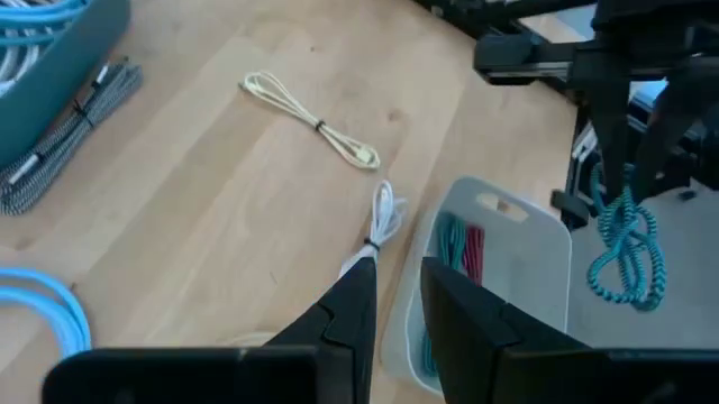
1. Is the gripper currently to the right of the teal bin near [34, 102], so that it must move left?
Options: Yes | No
Yes
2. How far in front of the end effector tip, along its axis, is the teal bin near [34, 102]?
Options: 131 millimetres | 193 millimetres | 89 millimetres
193 millimetres
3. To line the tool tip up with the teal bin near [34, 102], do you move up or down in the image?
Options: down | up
up
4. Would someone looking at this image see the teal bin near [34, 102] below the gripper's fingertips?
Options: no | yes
no
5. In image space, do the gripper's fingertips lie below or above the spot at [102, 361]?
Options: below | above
above
